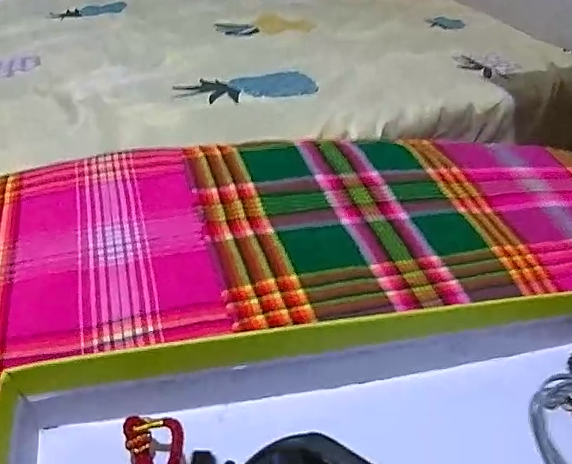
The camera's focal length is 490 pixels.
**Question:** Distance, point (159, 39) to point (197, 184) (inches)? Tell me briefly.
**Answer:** As the crow flies, point (159, 39) to point (197, 184) is 22.7 inches.

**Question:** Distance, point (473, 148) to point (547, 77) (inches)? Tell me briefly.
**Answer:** As the crow flies, point (473, 148) to point (547, 77) is 26.1 inches.

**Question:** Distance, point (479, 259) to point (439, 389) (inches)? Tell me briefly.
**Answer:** As the crow flies, point (479, 259) to point (439, 389) is 3.7 inches.

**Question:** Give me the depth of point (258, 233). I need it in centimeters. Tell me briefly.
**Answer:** From the viewpoint of this photo, point (258, 233) is 23.3 centimeters away.

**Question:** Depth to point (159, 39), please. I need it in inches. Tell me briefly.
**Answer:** Point (159, 39) has a depth from the camera of 28.8 inches.

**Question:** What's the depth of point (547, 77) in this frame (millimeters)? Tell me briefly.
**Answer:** Point (547, 77) appears at a camera distance of 825 millimeters.

